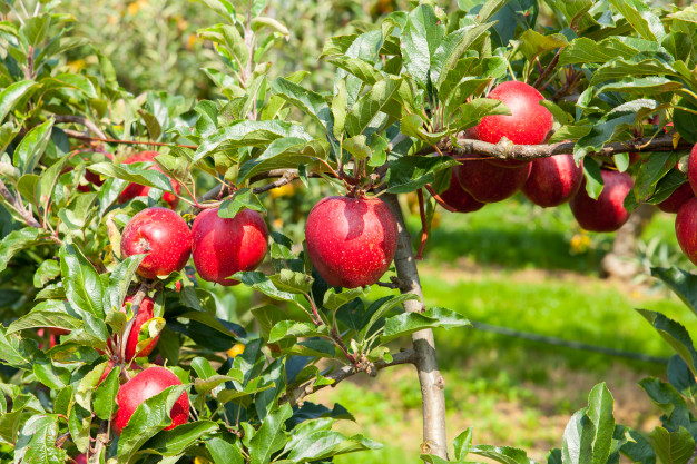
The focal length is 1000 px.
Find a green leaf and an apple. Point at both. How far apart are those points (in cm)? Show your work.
Green leaf: at (248, 136), depth ≈ 81.7 cm
Apple: at (351, 239), depth ≈ 86.0 cm
Gap in the image plane ≈ 11.9 cm
Depth gap = 86.0 - 81.7 = 4.3 cm
Total distance = √(gap in the image plane² + depth gap²) = √(11.9² + 4.3²) = 12.7 cm
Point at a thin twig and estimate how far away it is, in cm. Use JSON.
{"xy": [343, 376], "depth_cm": 92.5}
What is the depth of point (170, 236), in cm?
91.1
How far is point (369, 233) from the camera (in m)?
0.867
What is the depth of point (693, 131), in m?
0.852
